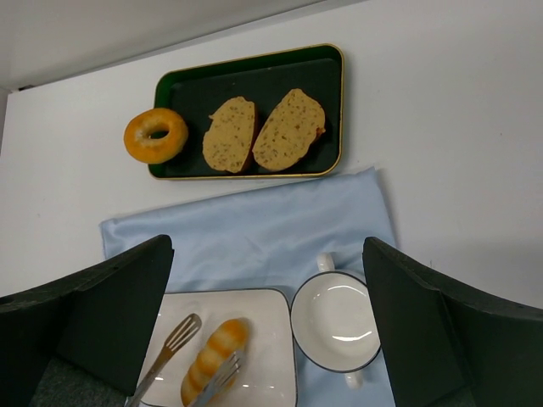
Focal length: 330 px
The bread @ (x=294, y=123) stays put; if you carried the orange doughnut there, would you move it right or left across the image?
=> right
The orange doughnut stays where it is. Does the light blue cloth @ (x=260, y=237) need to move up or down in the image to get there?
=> up
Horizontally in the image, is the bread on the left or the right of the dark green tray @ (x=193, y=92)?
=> right
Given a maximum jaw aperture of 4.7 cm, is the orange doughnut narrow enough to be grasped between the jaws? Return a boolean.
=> false
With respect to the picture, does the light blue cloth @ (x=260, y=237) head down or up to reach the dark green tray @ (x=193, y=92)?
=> up
